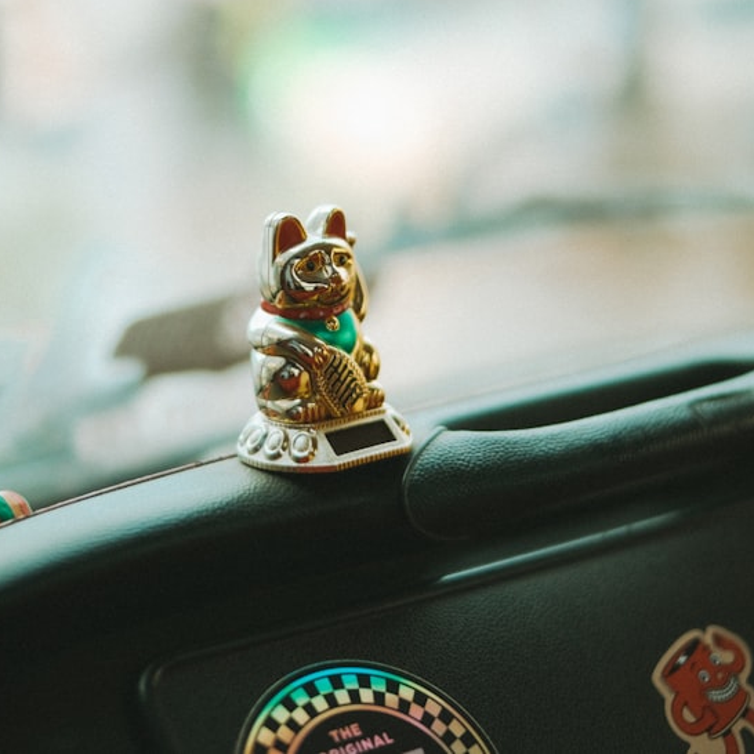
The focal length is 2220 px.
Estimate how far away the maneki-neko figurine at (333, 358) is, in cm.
79.1
